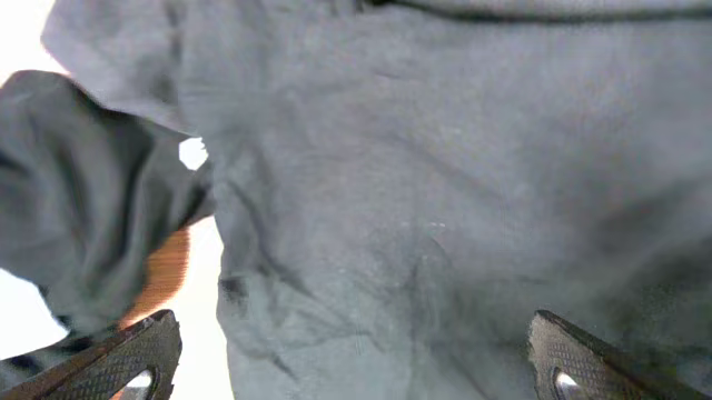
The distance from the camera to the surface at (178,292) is 23.3 cm.
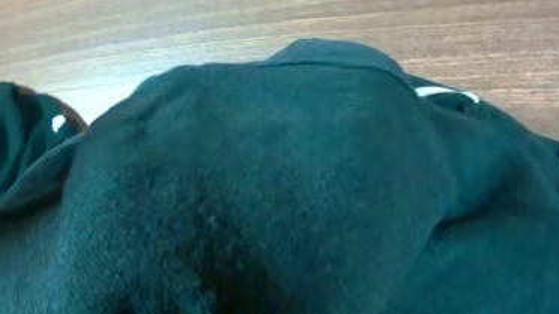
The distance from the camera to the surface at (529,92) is 34.9 cm.
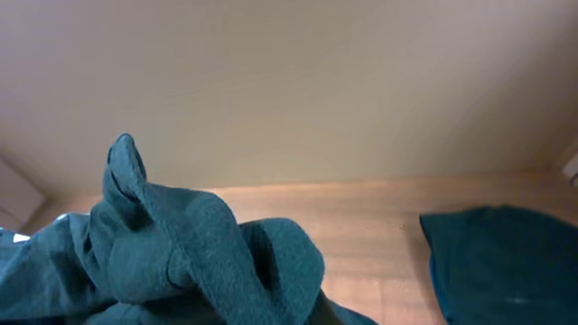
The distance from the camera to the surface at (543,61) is 53.8 cm.
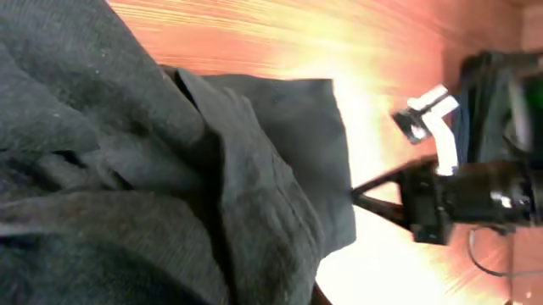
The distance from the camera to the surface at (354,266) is 39.4 cm.
